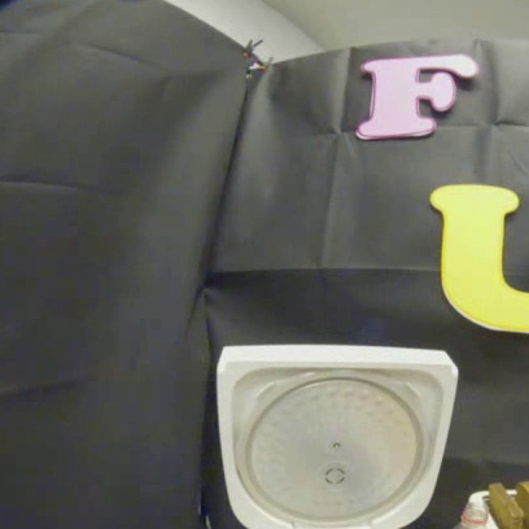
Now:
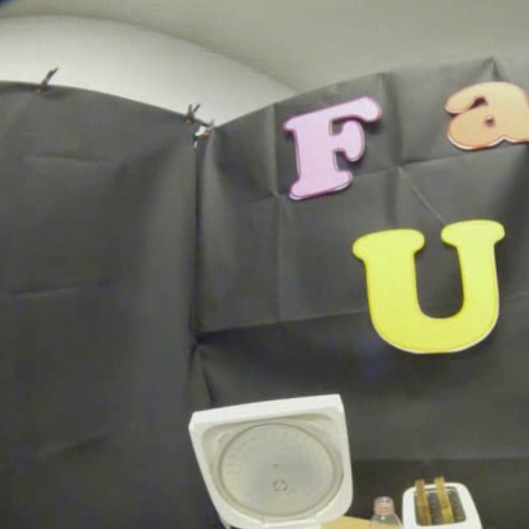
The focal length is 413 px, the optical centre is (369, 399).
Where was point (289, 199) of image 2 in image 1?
[355, 137]
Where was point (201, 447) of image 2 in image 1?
[229, 402]
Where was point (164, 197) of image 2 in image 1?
[204, 116]
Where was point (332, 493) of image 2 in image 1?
[407, 490]
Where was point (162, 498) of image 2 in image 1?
[131, 475]
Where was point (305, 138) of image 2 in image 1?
[385, 81]
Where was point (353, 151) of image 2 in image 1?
[441, 101]
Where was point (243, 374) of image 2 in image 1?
[258, 328]
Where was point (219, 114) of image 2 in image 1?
[279, 53]
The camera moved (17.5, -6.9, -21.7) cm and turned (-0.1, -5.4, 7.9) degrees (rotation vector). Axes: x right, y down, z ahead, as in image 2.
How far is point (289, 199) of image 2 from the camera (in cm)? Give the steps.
Same point in image 1: (355, 137)
Lens distortion: too large to triangulate
Depth by eye ≈ 105.2 cm
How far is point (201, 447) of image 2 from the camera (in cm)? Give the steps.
Same point in image 1: (229, 402)
Lens distortion: too large to triangulate
Depth by eye ≈ 64.6 cm
